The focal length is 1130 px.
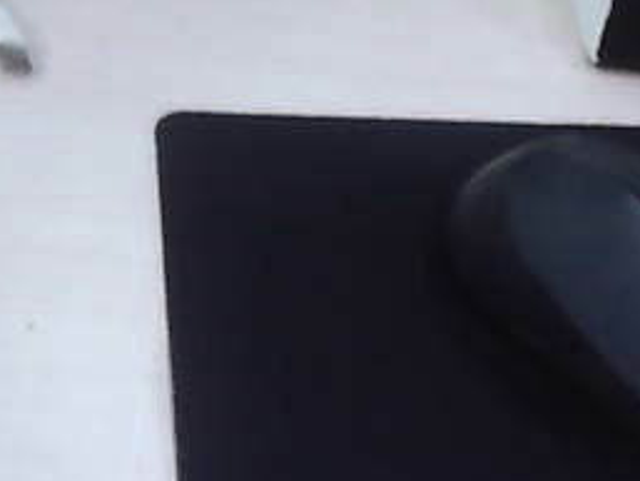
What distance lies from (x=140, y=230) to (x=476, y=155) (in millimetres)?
97

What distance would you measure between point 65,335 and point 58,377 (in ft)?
0.040

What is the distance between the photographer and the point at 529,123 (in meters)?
0.332

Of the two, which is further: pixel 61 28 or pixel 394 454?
pixel 61 28

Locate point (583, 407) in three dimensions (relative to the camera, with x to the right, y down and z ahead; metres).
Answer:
(0.059, 0.037, 0.247)

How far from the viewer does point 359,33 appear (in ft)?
1.177

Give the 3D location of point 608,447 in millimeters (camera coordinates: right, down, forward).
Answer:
(63, 45, 239)

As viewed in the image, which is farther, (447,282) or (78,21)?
(78,21)

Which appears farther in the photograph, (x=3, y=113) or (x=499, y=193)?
(x=3, y=113)

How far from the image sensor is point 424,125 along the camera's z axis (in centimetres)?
32.3

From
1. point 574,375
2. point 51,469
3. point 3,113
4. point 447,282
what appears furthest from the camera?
point 3,113

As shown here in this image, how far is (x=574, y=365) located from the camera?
24.3cm

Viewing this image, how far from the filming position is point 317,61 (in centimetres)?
34.3

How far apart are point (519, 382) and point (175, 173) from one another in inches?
4.10

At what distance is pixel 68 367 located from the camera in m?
0.242

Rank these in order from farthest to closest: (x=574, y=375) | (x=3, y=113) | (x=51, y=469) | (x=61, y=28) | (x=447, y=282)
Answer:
(x=61, y=28), (x=3, y=113), (x=447, y=282), (x=574, y=375), (x=51, y=469)

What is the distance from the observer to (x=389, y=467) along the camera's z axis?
228 millimetres

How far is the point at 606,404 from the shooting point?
241mm

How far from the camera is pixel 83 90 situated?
12.51 inches

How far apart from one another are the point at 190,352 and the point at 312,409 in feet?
0.099

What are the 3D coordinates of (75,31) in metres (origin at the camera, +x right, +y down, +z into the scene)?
(-0.070, -0.060, 0.339)

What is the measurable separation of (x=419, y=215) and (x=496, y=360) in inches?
2.03

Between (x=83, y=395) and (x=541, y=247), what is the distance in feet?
0.338
